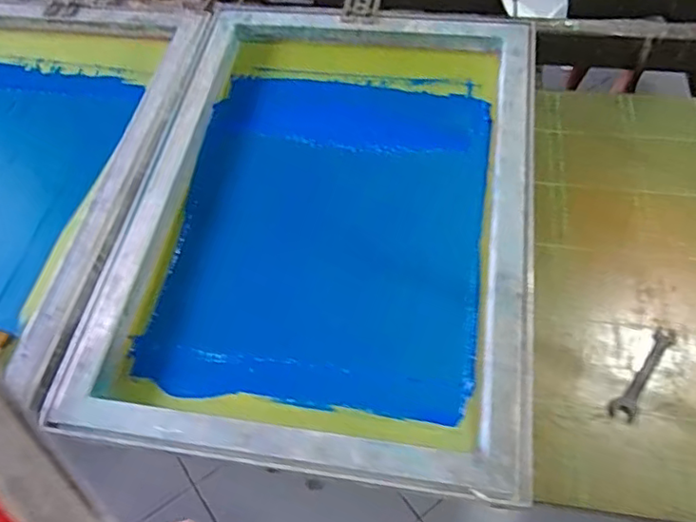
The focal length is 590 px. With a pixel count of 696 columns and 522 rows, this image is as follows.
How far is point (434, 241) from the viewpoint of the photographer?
69.6 cm

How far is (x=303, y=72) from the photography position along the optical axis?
2.815 feet

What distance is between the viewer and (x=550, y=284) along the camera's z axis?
0.671 metres

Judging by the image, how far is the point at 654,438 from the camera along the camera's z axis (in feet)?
1.873

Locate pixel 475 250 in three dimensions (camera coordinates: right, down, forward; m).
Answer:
(0.148, -0.011, 0.683)

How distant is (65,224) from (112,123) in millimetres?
181

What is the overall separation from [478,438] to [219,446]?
9.84 inches

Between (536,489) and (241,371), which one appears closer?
(536,489)

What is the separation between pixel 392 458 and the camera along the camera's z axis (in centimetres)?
54.7

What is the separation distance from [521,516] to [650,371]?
0.895 m

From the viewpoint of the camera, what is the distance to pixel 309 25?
2.946 feet

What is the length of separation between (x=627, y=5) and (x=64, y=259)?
0.922 meters

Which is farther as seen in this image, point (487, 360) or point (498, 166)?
point (498, 166)

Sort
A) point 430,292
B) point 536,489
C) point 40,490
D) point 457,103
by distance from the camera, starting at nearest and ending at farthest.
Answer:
point 40,490 < point 536,489 < point 430,292 < point 457,103

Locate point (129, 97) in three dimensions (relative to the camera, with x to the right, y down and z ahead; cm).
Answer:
(-32.5, -24.2, 87.8)

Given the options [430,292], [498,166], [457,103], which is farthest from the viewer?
[457,103]

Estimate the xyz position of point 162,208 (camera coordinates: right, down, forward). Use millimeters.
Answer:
(-231, -64, 726)

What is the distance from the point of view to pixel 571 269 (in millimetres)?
688

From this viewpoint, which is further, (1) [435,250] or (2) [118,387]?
(1) [435,250]

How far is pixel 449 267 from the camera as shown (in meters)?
0.675

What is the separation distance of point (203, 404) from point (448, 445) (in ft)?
0.833

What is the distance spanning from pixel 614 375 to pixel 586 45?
537mm

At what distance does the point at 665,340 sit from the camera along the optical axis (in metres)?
0.628
